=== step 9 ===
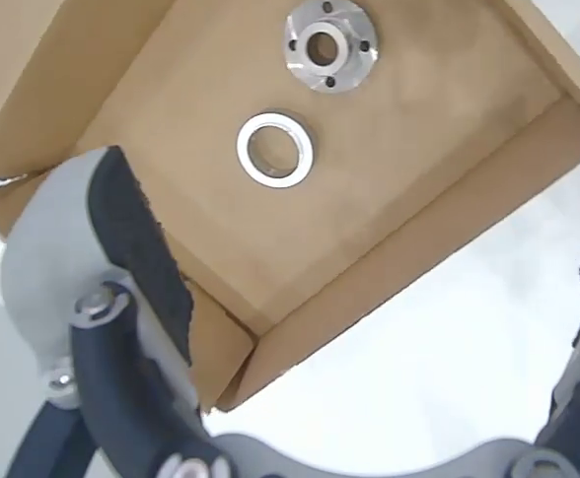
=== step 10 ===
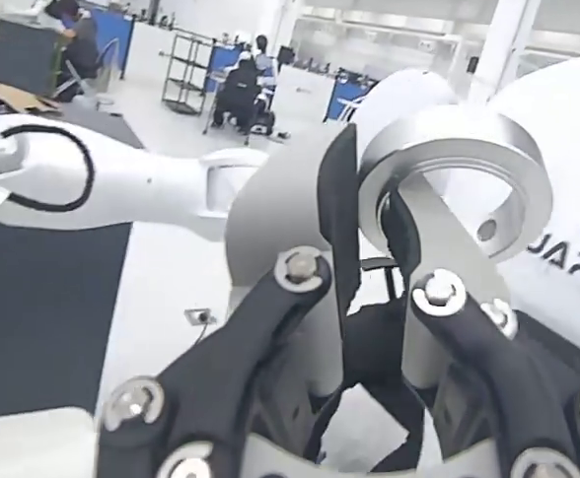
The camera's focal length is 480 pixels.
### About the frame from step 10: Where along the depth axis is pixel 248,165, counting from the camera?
59.9 cm

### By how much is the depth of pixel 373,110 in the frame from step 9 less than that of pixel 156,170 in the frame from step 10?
27.7 cm

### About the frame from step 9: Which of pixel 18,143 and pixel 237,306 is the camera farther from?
pixel 237,306

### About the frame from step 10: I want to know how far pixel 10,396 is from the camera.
125.5 cm

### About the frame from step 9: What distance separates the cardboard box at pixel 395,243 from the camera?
29.6 cm

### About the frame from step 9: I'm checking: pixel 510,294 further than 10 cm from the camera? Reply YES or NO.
YES

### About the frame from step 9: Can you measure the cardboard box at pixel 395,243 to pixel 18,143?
25.6 cm

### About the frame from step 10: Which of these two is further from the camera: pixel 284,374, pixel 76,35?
pixel 76,35

